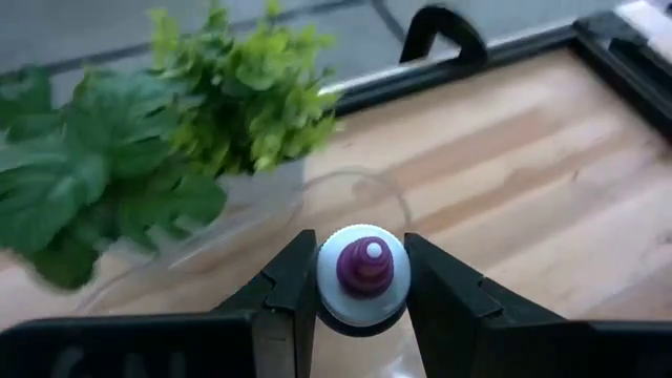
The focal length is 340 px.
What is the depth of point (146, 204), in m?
0.166
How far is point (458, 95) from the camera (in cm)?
36.4
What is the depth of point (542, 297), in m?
0.266
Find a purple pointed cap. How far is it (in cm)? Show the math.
Position in the image: (364, 267)
Edge pixels: (365, 237), (365, 297)
Span in pixels = 297 - 237 = 60 px
Actual span ≈ 1.5 cm
Distance = focal length * actual span / span in pixels = 340 * 1.5 / 60 = 8.5 cm
